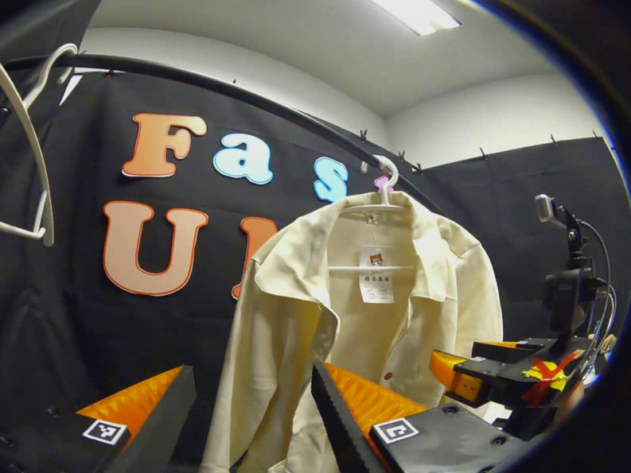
Question: Say the depth of the point at column 414, row 331.
A: 302 mm
B: 155 mm
C: 79 mm
D: 41 mm
Answer: A: 302 mm

Question: Say the depth of the point at column 445, row 147.
A: 2506 mm
B: 1426 mm
C: 4404 mm
Answer: A: 2506 mm

Question: Say the depth of the point at column 432, row 131.
A: 1352 mm
B: 2684 mm
C: 1905 mm
Answer: B: 2684 mm

Question: Say the depth of the point at column 288, row 154.
A: 2248 mm
B: 4578 mm
C: 9320 mm
D: 1104 mm
Answer: D: 1104 mm

Question: Say the depth of the point at column 60, row 299.
A: 449 mm
B: 206 mm
Answer: A: 449 mm

Question: Say the depth of the point at column 293, row 98.
A: 2197 mm
B: 4466 mm
Answer: A: 2197 mm

